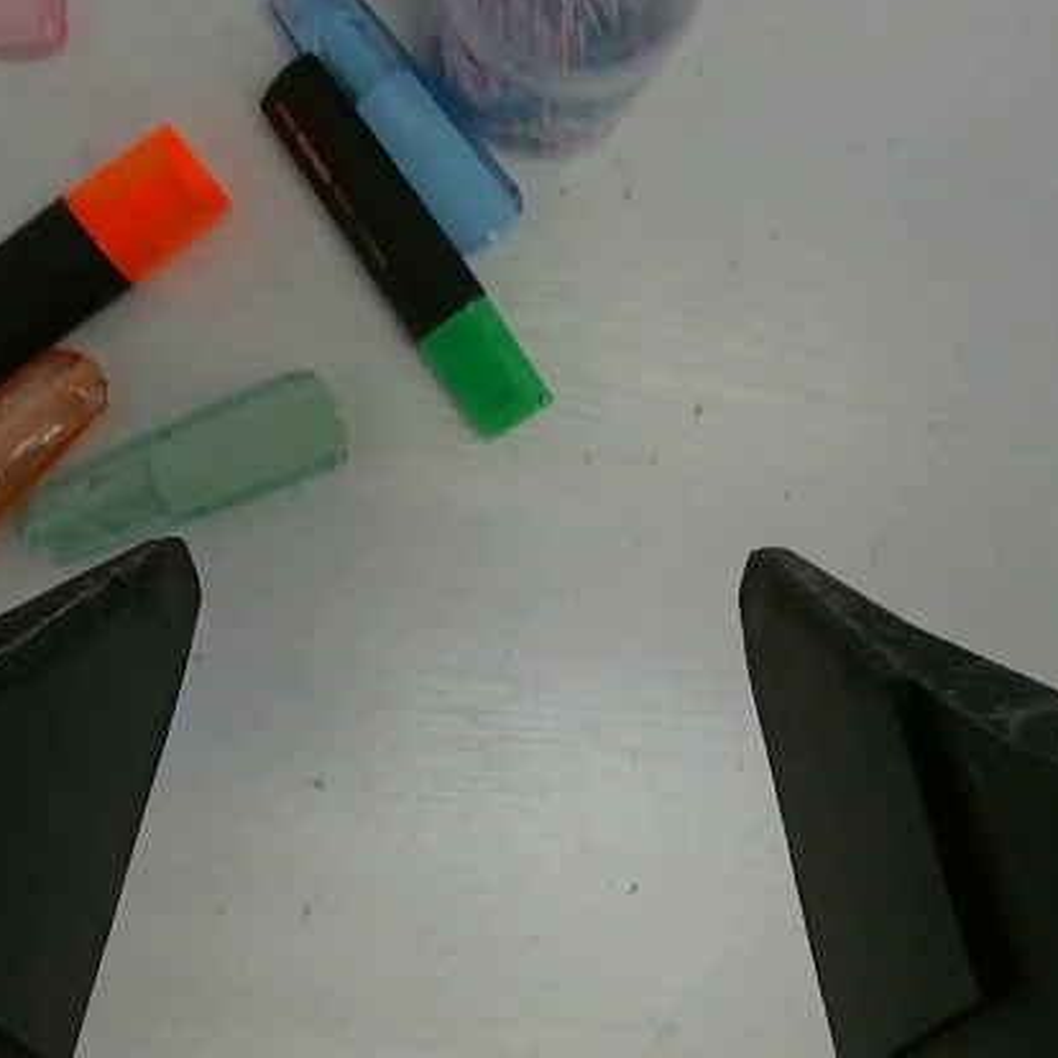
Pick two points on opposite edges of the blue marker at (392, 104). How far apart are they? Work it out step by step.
Real size ≈ 1.8 cm
Edges: (369, 124), (425, 79)
Size in pixels = √((425 − 369)² + (124 − 79)²) = 72 px
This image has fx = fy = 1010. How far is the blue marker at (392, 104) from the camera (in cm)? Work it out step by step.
Distance from the camera = focal length × real size ÷ size in pixels = 1010 × 1.8 ÷ 72 = 25.2 cm
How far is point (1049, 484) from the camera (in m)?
0.30
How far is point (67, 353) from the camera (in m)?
0.25
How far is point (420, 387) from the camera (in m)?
0.27
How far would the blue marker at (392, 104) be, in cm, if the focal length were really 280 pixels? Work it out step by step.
Distance from the camera = focal length × real size ÷ size in pixels = 280 × 1.8 ÷ 72 = 7.0 cm
